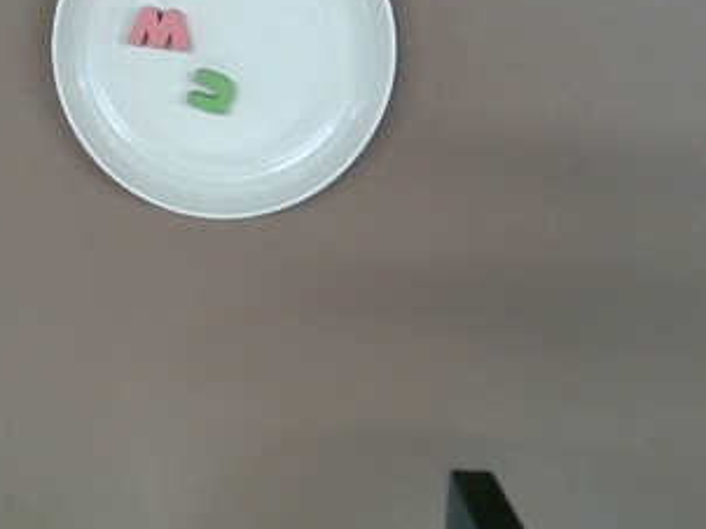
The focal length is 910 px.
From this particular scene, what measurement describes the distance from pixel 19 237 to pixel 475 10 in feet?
1.039

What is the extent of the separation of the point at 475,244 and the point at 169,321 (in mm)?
205

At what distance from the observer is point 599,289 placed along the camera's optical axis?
62.1 centimetres

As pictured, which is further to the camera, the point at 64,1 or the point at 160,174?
the point at 160,174

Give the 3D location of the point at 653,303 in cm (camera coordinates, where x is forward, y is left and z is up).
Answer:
(63.0, -19.6, -2.3)

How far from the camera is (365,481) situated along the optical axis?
2.166 ft

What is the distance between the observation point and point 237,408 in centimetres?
62.6

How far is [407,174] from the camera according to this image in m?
0.574

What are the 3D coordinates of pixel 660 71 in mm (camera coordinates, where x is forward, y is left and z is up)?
(568, -187, 119)

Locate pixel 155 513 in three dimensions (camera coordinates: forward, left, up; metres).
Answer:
(0.653, 0.141, -0.176)

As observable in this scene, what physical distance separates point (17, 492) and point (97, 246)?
0.197m

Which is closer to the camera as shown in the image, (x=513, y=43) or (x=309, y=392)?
(x=513, y=43)

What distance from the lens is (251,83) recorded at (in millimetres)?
535

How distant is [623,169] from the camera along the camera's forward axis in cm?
59.0

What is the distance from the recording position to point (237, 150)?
55.1cm

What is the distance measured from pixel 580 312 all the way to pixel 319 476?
0.694ft

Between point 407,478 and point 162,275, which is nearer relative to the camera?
point 162,275

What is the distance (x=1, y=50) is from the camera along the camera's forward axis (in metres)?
0.512

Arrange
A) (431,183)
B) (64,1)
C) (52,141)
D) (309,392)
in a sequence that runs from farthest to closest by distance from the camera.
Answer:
(309,392) → (431,183) → (52,141) → (64,1)

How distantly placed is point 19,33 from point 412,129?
246mm

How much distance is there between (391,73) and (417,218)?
0.342 feet

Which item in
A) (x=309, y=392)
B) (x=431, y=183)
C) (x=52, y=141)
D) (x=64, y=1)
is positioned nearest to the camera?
(x=64, y=1)

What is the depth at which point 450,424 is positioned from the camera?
64.9 cm
